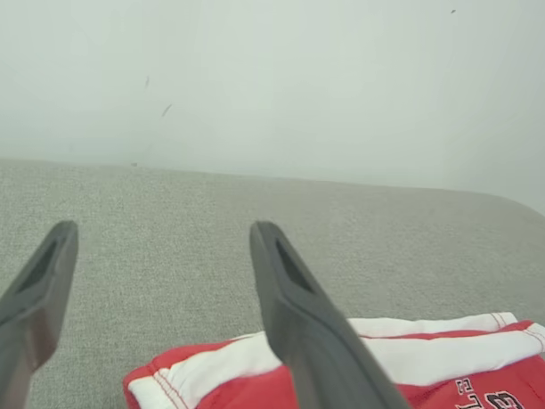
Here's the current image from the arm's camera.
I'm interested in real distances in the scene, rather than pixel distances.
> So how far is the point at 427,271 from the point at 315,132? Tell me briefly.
About 0.326 meters apart.
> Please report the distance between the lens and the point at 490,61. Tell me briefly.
Estimated at 0.759 meters.
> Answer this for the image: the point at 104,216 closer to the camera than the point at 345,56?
Yes
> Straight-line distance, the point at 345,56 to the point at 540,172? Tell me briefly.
I'd say 0.558 meters.
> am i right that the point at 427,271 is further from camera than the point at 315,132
No
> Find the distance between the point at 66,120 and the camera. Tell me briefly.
0.507 meters, roughly.
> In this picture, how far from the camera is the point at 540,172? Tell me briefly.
Looks like 0.991 meters.
